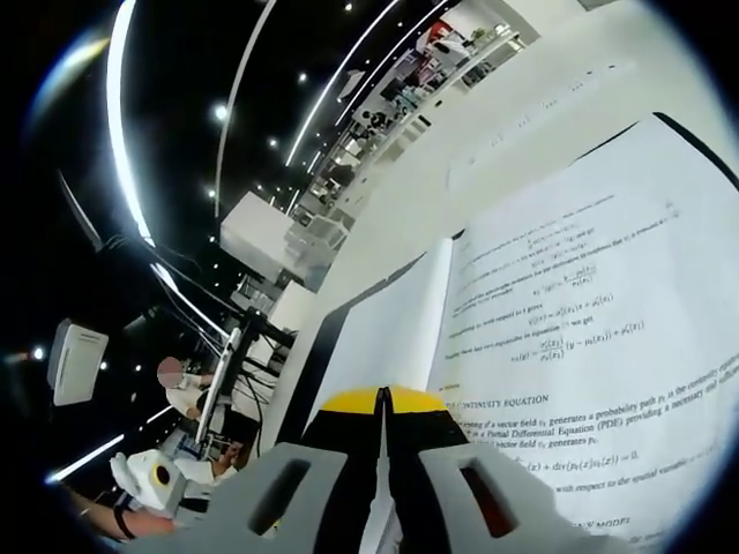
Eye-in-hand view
Query: Looking at this photo, what's the depth of point (226, 129)? Round it. Say it as you would aloud.
Result: Eight feet.
Query: Looking at this photo, what's the depth of point (244, 209)? Round it. Say it as you would aloud.
Result: Thirteen feet.
Query: Looking at this photo, what's the depth of point (221, 124)? Round it. Say it as you would aloud.
Result: Seven feet.
